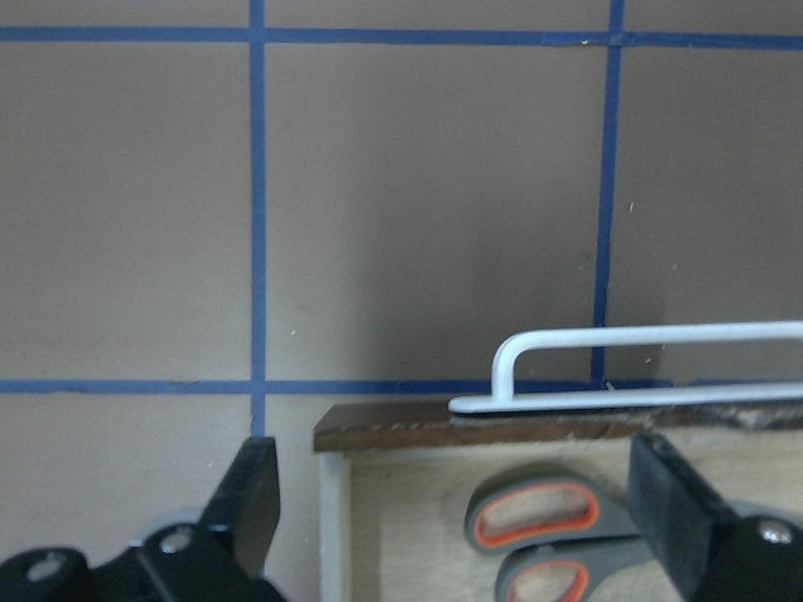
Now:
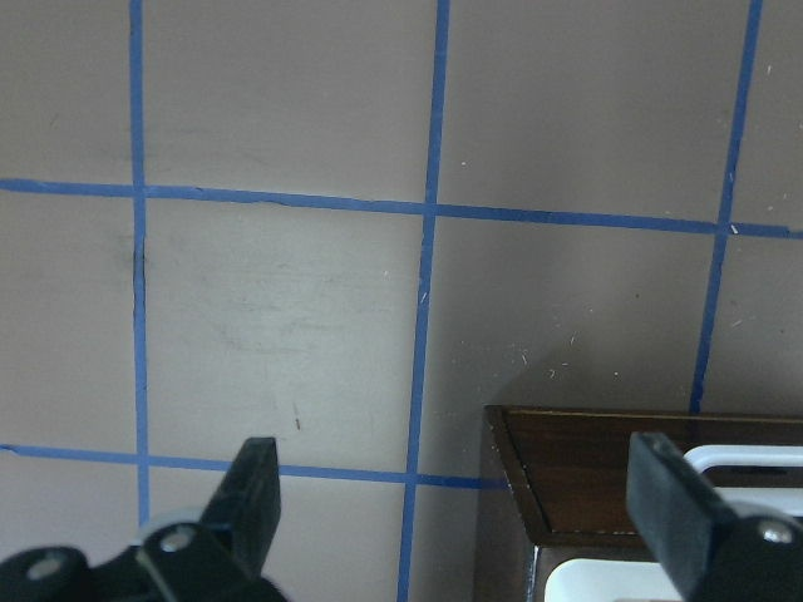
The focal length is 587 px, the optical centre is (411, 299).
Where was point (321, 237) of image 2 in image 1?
[134, 426]
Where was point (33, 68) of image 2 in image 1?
out of view
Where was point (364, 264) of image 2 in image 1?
[187, 453]
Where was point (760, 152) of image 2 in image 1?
[632, 300]
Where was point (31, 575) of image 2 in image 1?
on the gripper
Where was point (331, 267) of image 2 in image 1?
[149, 460]
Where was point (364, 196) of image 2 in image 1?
[181, 376]
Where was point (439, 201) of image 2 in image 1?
[269, 377]
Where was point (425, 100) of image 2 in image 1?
[243, 266]
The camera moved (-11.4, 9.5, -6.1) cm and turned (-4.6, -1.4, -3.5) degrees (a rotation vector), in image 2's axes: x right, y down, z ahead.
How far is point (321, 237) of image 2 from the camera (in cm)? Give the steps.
In image 1: (134, 426)
Lens distortion: small
Corrected for the turn = (134, 426) rotated by (4.6, 1.4, 3.5) degrees = (149, 360)
Disparity in x = 149 - 321 = -172 px
Pixels from centre = 149 - 411 = -262 px
Depth = (focal length * move right - pixels from centre * move ahead) / disparity = (587 * (-11.4) - (-262) * (-6.1)) / (-172) = (-6691.8 - 1598.2) / (-172) = -8290 / (-172) = 48.2 cm
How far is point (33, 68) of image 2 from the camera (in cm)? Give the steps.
In image 1: out of view, so can't triangulate
Depth ≈ 46.3 cm
